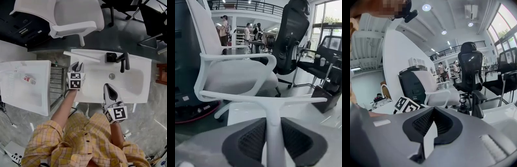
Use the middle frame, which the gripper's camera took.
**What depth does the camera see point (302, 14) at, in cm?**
The depth is 47.3 cm.

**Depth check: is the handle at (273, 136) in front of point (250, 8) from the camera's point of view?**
yes

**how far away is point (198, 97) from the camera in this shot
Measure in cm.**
Roughly 32.7 cm from the viewpoint.

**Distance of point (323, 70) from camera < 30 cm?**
no

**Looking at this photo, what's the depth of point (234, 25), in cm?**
It's 395.7 cm away.

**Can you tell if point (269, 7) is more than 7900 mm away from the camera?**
no

